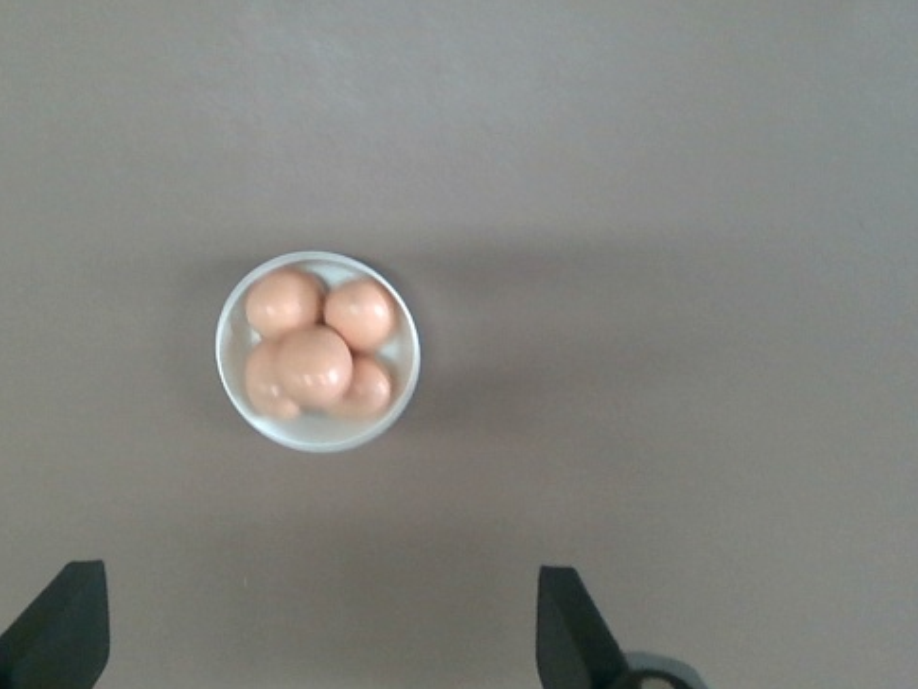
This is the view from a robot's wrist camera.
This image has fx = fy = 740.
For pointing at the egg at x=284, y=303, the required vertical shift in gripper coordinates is up.
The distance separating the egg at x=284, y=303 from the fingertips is 26 cm.
